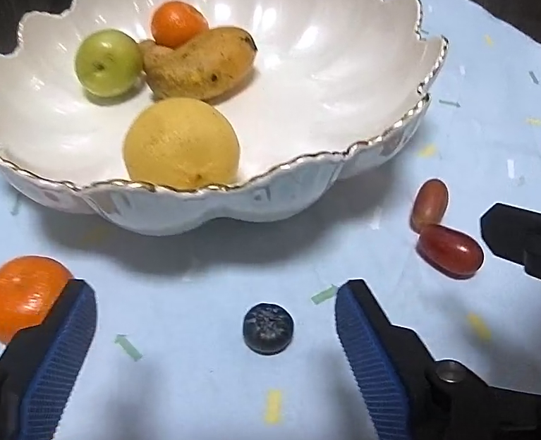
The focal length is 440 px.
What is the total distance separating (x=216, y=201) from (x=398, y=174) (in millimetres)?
123

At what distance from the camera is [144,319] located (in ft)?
0.60

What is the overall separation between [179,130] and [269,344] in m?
0.10

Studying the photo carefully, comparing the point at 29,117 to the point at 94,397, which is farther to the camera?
the point at 29,117

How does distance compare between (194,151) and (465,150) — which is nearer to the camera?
(194,151)

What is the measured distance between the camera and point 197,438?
0.492 feet

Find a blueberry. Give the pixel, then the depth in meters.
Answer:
(268, 328), 0.171 meters

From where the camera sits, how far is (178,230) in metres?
0.18

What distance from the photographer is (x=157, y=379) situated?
166 mm

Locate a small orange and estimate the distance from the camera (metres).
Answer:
[178, 23], 0.288 metres

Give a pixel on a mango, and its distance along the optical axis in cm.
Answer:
(203, 63), 25.4 cm

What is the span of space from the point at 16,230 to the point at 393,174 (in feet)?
0.71

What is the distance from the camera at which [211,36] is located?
0.865ft

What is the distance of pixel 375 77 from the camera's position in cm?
26.0

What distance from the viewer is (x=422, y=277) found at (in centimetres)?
19.4

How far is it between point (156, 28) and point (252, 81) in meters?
0.08

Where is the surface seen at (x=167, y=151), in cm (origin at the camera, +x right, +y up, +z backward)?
(-4.3, 2.8, -17.7)

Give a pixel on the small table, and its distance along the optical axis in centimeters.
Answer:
(538, 90), 28.1 centimeters

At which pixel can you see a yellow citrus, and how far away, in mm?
(182, 144), 179 mm

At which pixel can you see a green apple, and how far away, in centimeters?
(109, 63), 25.9 centimeters

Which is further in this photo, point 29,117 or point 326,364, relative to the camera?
point 29,117

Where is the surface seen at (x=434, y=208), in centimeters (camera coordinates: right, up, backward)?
(8.2, 0.4, -20.7)

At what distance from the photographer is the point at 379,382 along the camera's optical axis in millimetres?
87
